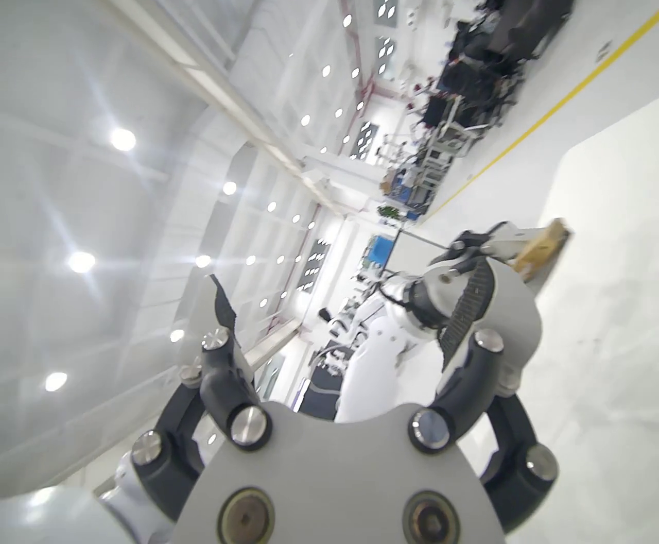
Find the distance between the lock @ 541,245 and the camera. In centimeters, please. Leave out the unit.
15.2
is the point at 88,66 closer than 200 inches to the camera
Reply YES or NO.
YES
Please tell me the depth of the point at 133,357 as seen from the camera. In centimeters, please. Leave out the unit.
324.7
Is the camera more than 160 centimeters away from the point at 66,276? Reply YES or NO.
YES
